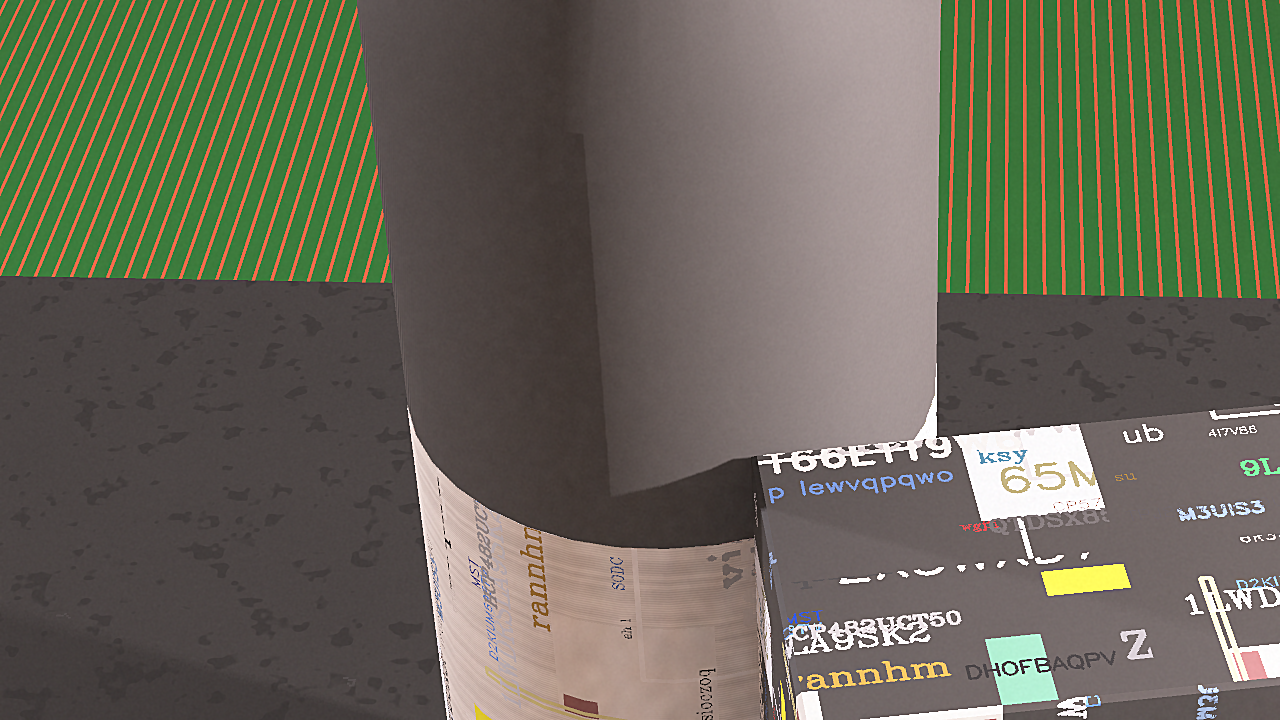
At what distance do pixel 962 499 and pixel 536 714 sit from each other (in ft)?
0.305

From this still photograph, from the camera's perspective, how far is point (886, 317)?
465 millimetres

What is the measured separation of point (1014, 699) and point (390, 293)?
1.284 feet

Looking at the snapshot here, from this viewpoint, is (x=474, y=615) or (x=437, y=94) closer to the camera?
(x=437, y=94)

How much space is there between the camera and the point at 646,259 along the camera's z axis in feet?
1.436

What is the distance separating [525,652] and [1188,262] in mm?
1639

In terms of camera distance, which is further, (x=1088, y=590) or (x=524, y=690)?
(x=524, y=690)

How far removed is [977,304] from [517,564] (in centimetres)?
30.7

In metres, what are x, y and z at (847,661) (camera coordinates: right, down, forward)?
(0.029, 0.042, 0.425)

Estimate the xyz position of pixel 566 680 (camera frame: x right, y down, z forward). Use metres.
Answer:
(-0.012, 0.052, 0.496)

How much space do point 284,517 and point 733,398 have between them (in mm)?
283

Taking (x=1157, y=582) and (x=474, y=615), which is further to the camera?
(x=474, y=615)

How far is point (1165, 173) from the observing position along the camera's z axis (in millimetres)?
2168

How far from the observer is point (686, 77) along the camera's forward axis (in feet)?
1.388

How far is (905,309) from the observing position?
469 millimetres

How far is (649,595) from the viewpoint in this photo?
47.9cm

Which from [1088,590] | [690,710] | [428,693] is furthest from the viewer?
[428,693]

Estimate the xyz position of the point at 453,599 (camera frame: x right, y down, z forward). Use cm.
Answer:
(-3.1, 4.0, 50.8)

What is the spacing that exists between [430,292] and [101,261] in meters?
1.723

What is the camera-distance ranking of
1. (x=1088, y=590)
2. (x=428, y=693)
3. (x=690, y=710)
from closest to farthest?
(x=1088, y=590)
(x=690, y=710)
(x=428, y=693)

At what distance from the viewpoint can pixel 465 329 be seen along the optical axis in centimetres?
46.0

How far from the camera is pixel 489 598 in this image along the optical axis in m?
0.496

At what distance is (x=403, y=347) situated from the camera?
0.489 m
